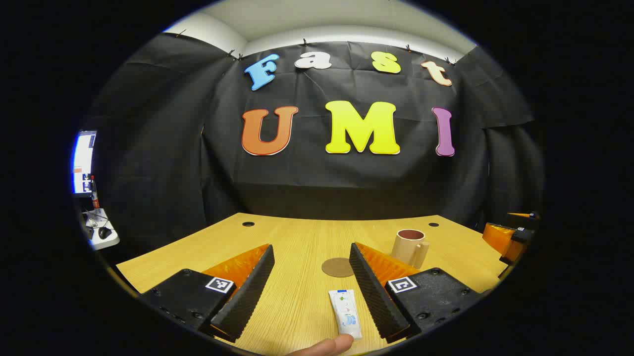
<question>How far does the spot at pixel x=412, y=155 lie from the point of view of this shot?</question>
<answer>640 millimetres</answer>
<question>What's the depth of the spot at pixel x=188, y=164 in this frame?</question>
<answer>560 millimetres</answer>
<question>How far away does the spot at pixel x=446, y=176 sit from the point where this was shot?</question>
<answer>601 millimetres</answer>
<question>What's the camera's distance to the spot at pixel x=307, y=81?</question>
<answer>690 millimetres</answer>
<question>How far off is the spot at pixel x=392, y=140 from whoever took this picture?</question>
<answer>649 millimetres</answer>
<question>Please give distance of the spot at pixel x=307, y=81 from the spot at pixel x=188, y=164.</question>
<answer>762 millimetres</answer>
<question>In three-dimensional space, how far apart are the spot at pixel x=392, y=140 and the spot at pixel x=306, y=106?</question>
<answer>444 millimetres</answer>
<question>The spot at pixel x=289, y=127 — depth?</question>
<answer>688 millimetres</answer>
